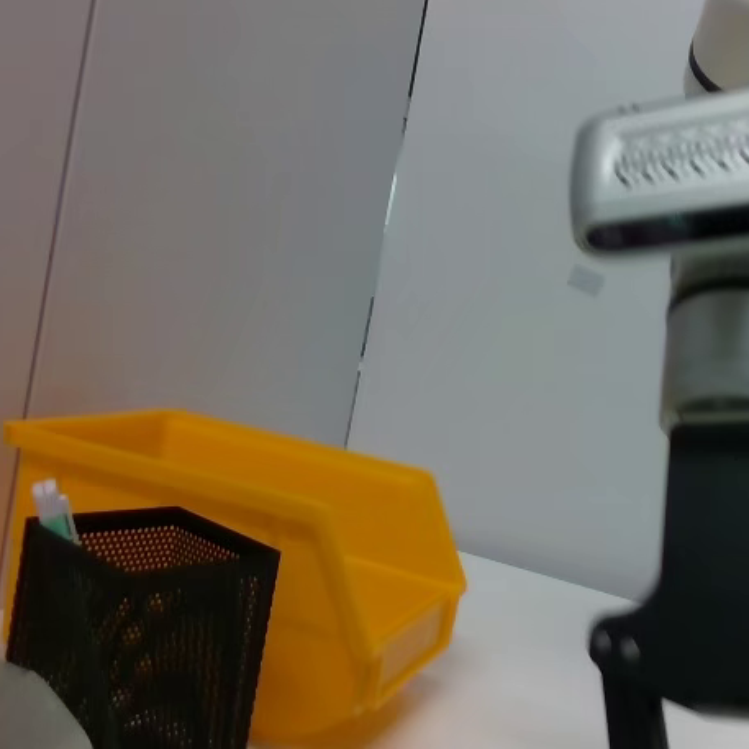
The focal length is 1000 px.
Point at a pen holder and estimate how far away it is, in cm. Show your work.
Location: (143, 641)
Opposite edges: (12, 608), (263, 648)
Size in pixels = sqrt((263 - 12)**2 + (648 - 608)**2) = 254 px
Physical size ~ 9.8 cm
Depth = focal length * physical size / size in pixels = 1000 * 9.8 / 254 = 38.6 cm
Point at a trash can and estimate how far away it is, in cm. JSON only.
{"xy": [330, 536], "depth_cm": 46.1}
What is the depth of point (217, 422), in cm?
62.6
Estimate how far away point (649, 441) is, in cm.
88.6
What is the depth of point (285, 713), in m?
0.479
